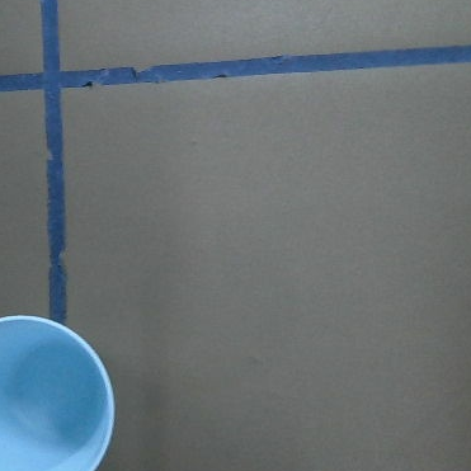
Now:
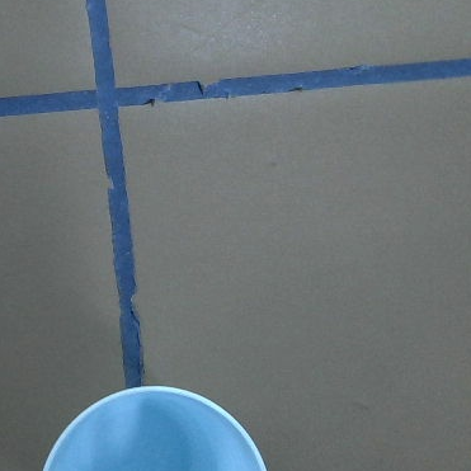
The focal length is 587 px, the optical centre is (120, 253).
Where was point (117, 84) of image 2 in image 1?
[61, 68]
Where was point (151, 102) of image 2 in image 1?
[90, 84]
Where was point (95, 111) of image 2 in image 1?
[41, 91]
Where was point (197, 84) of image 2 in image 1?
[131, 69]
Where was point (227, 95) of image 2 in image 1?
[158, 80]
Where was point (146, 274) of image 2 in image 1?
[74, 235]
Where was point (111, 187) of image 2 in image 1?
[49, 158]
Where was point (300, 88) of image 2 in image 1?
[224, 75]
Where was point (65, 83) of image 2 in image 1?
[17, 66]
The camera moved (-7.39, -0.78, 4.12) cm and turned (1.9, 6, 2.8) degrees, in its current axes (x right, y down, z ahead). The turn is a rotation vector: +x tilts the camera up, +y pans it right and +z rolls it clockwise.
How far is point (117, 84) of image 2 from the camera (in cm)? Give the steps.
In image 1: (61, 68)
Lens distortion: small
Without the rotation = (61, 68) rotated by (-1.9, -6, -2.8) degrees = (-10, 91)
Shift in x = -10 - 117 = -127 px
Pixels from centre = -10 - 120 = -130 px
Depth = (focal length × move right - pixels from centre × move ahead) / shift = (587 × (-7.39) - (-130) × 4.12) / (-127) = (-4337.93 - (-535.6)) / (-127) = -3802.33 / (-127) = 29.9 cm
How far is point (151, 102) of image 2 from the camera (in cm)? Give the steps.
In image 1: (90, 84)
Lens distortion: small
Without the rotation = (90, 84) rotated by (-1.9, -6, -2.8) degrees = (21, 106)
Shift in x = 21 - 151 = -130 px
Pixels from centre = 21 - 120 = -99 px
Depth = (focal length × move right - pixels from centre × move ahead) / shift = (587 × (-7.39) - (-99) × 4.12) / (-130) = (-4337.93 - (-407.88)) / (-130) = -3930.05 / (-130) = 30.2 cm
